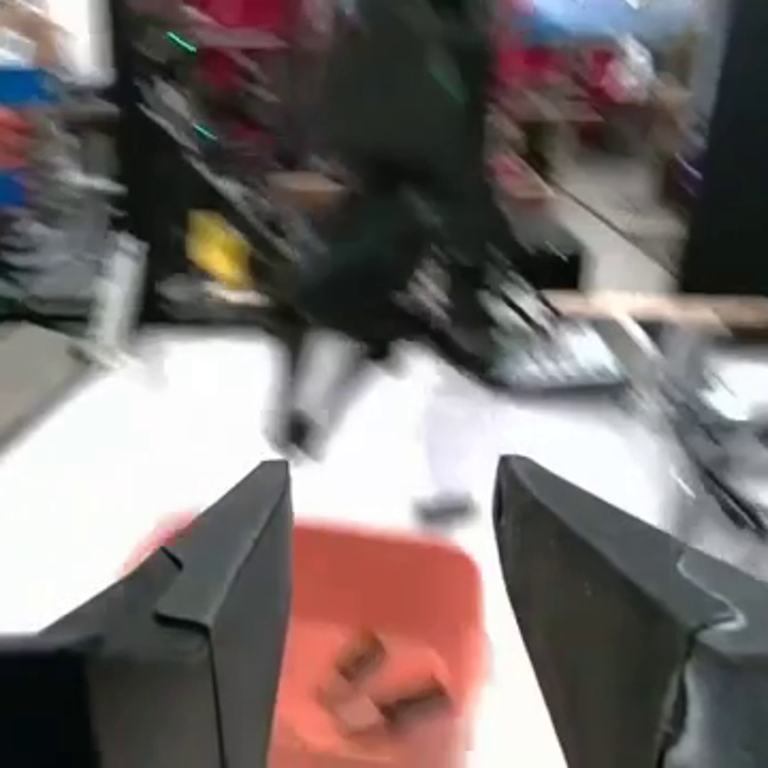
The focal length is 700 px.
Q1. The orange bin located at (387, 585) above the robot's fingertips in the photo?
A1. No.

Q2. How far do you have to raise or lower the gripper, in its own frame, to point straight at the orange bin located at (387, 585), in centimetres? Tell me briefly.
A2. It's 14.7 centimetres down.

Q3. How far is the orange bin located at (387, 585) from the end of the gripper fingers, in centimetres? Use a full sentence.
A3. The gap between the jaw tips and the orange bin located at (387, 585) is about 23.0 centimetres.

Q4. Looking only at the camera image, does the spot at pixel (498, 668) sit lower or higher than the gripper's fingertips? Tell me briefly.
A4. In the camera image, the spot at pixel (498, 668) appears lower than the gripper's fingertips.

